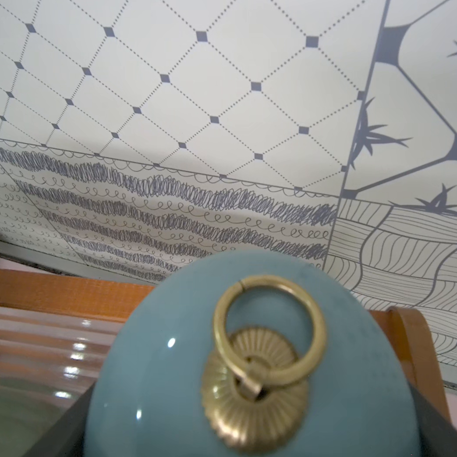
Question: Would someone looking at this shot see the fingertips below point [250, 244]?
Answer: yes

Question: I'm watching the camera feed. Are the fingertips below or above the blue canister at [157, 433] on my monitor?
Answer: above

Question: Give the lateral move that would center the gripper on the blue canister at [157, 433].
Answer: 1.7 centimeters left

